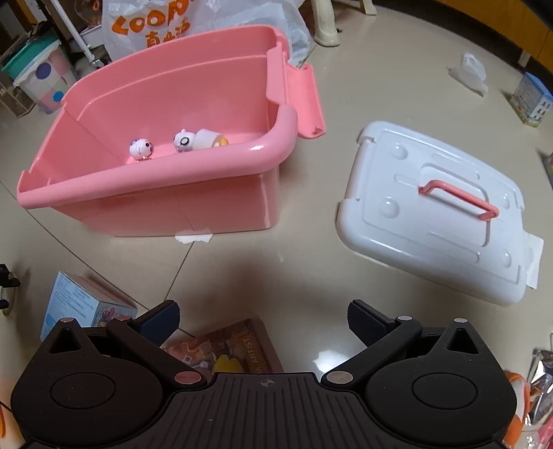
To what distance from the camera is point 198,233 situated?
295 millimetres

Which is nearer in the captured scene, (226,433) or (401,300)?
(226,433)

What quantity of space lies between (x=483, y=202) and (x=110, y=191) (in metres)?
0.36

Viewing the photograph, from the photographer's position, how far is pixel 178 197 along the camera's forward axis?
0.21m

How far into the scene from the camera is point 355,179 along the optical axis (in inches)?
11.22

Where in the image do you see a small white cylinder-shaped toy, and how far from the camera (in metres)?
(207, 137), 0.302 metres

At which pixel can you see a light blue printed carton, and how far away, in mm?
(76, 304), 213 mm

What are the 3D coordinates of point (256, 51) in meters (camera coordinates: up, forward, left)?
(0.201, 0.220, 0.008)

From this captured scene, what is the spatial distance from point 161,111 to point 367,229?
29.5cm

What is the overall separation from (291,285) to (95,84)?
349 mm

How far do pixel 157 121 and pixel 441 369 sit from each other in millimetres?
381

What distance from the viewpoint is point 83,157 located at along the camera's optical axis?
0.872ft

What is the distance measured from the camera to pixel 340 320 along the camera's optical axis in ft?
0.82

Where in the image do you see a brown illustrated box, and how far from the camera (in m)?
(235, 349), 0.192 m

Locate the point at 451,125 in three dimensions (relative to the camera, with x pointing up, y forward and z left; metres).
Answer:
(0.196, 0.317, -0.317)

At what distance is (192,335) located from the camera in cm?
26.4

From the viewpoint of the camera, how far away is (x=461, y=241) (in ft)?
0.78

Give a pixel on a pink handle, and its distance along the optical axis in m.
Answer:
(462, 197), 0.221 m

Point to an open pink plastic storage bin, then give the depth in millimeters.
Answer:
(166, 204), 217 millimeters

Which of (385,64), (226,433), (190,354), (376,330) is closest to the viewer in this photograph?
(226,433)

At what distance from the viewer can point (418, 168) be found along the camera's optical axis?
0.28m

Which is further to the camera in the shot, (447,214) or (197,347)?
(447,214)
